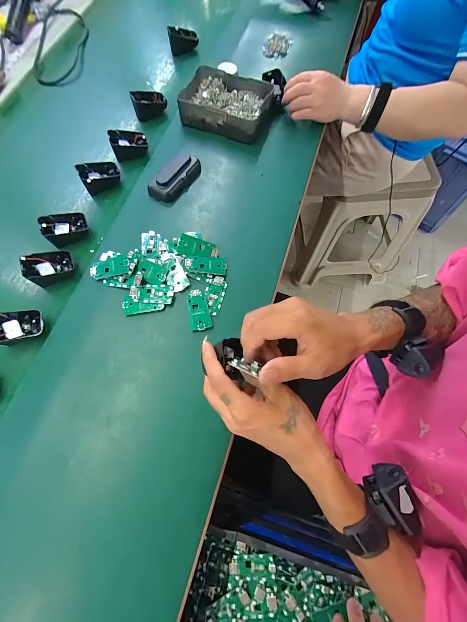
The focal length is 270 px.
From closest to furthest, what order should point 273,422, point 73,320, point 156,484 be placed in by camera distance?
point 273,422
point 156,484
point 73,320

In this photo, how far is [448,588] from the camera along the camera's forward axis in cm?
23.4

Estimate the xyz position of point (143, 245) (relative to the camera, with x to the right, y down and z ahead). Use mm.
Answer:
(-148, -104, 435)

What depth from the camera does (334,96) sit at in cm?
52.5

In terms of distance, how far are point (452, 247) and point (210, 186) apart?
1.442 metres

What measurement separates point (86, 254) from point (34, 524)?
0.380 m

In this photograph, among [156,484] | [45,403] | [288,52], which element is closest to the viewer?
[156,484]

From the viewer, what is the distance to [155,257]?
0.430m

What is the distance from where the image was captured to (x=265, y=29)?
0.728 meters

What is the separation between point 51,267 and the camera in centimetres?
41.3

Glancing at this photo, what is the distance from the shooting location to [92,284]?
16.48 inches

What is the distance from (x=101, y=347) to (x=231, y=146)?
457 mm

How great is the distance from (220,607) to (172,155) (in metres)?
0.741

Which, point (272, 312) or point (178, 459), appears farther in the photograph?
point (178, 459)

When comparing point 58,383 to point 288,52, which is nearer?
point 58,383

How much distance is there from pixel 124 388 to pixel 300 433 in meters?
0.235

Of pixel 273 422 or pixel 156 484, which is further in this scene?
pixel 156 484

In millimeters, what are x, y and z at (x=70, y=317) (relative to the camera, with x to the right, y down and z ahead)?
(-251, 11, 400)

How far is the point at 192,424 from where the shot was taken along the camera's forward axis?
0.339 metres

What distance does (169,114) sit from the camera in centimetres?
58.1

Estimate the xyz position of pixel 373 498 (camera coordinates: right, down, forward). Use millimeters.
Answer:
(142, 192, 270)

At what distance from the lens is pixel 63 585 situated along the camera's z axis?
0.886ft

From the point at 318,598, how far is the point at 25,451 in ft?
1.452
